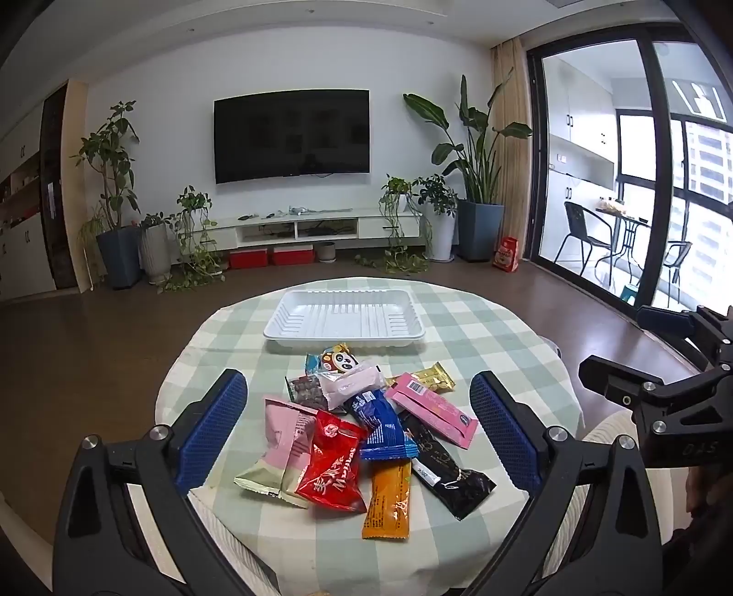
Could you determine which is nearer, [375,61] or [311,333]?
[311,333]

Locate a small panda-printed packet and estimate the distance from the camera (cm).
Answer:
(336,359), 39.5 cm

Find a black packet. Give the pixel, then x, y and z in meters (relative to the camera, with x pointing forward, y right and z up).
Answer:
(451, 476), at (0.227, 0.092, -0.181)

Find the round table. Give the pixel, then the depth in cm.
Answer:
[481, 329], 51.8 cm

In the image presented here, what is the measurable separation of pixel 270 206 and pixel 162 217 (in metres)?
1.018

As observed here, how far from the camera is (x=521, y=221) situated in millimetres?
2223

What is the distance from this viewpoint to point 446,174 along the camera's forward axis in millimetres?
2333

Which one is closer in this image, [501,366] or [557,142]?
[501,366]

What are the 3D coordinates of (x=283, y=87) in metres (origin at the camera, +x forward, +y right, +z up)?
(1.853, -0.618, 1.717)

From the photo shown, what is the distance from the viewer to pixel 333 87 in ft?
6.325

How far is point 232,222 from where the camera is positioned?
2.060 meters

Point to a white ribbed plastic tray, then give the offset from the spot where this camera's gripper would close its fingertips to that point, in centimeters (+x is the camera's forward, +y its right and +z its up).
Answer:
[345, 321], offset (42.2, -2.5, -2.0)

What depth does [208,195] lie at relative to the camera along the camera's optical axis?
6.775 ft

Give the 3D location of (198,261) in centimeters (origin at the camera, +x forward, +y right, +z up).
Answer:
(194.2, -123.2, 24.7)

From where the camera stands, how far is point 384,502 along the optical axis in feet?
0.688

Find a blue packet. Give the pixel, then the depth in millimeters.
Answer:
(379, 426), 265 millimeters

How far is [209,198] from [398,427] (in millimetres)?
2420

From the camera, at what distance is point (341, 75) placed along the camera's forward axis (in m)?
1.894

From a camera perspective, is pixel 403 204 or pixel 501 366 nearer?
pixel 501 366

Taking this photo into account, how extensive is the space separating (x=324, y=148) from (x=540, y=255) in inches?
86.86

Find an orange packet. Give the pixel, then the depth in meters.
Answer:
(388, 502), 0.208 meters

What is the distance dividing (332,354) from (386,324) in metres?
0.166

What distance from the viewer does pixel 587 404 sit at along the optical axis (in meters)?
0.847
